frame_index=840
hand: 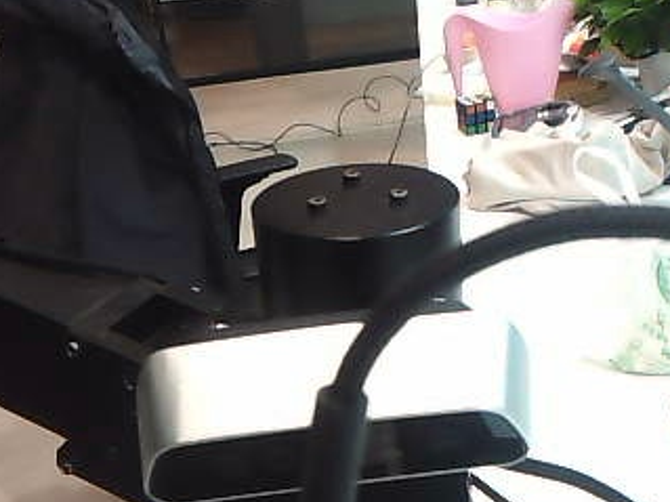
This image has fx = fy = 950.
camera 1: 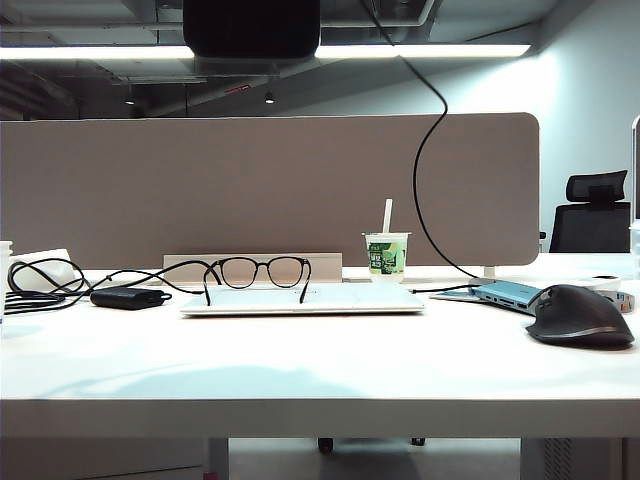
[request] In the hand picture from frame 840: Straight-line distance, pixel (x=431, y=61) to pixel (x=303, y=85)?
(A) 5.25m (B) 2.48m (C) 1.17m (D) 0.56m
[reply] B
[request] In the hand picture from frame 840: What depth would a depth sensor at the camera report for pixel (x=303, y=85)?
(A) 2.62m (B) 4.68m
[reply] B
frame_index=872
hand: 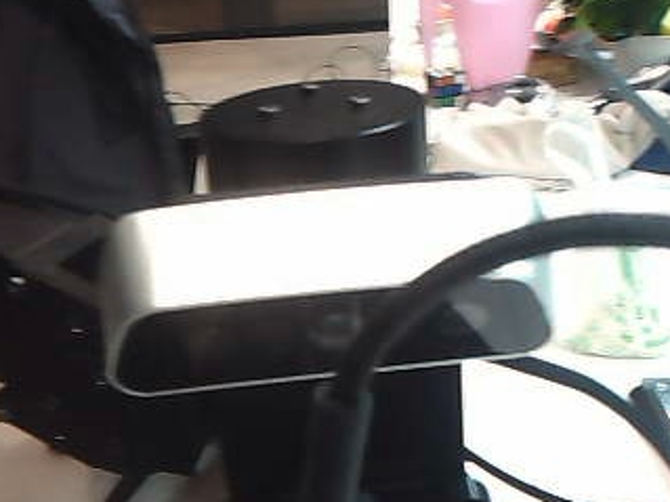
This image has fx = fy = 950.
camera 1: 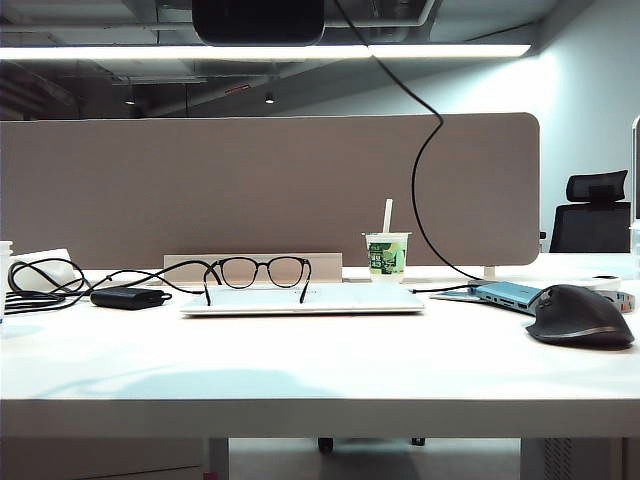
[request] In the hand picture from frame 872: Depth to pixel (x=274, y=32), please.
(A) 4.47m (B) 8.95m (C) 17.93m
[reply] A
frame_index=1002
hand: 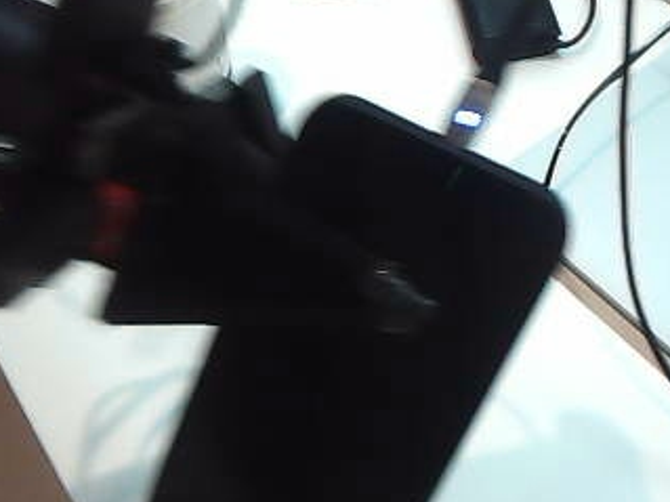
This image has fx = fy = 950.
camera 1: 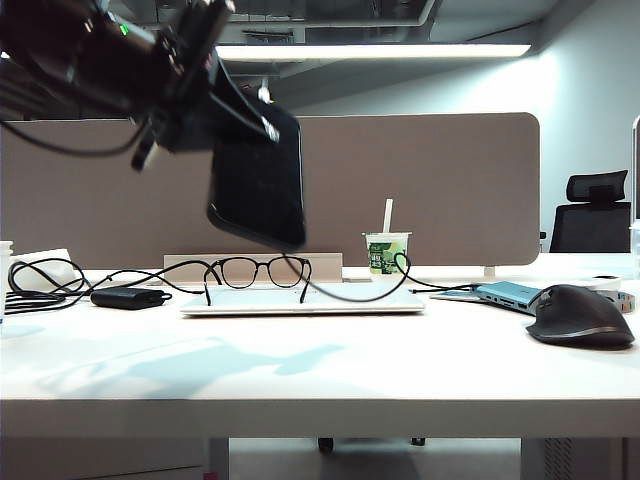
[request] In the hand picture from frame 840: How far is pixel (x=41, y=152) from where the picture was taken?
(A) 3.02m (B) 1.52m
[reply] B
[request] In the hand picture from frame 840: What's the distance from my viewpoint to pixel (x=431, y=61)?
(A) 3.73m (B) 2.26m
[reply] B
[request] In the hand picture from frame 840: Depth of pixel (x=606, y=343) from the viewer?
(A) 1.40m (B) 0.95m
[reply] B
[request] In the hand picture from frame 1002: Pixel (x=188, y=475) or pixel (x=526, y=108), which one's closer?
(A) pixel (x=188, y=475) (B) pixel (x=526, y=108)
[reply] A
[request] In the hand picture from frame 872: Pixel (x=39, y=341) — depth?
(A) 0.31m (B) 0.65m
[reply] A
